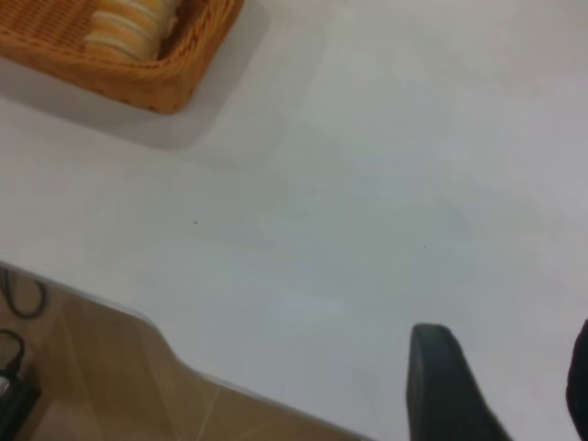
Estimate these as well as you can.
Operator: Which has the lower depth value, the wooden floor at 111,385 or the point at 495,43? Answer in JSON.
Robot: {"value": "point at 495,43"}
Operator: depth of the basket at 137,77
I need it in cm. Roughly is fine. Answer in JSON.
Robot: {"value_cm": 42}
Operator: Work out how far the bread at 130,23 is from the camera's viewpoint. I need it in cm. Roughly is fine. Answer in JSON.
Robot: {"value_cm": 48}
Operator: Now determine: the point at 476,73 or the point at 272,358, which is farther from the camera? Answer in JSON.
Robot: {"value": "point at 476,73"}
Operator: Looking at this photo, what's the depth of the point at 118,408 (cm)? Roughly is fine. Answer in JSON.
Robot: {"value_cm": 127}
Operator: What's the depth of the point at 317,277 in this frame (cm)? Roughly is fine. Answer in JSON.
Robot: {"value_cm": 45}
